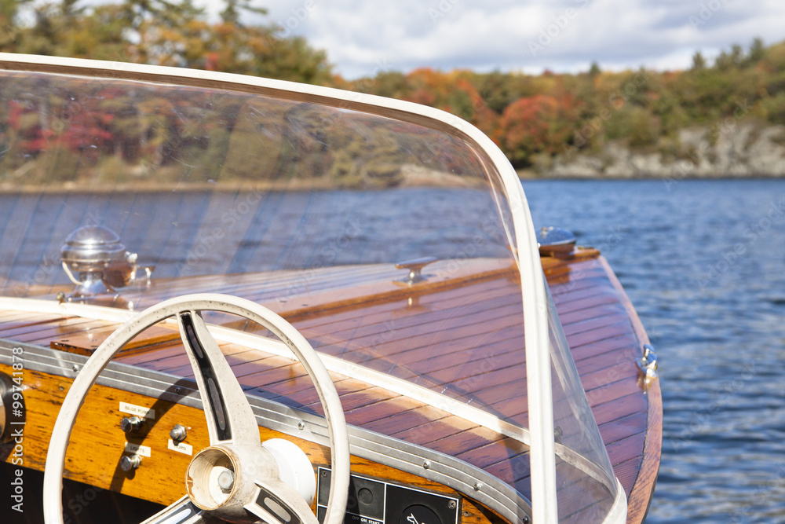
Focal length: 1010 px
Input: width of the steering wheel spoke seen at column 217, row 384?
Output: 4.1 centimetres
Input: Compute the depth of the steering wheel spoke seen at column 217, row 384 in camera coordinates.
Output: 107.4 centimetres
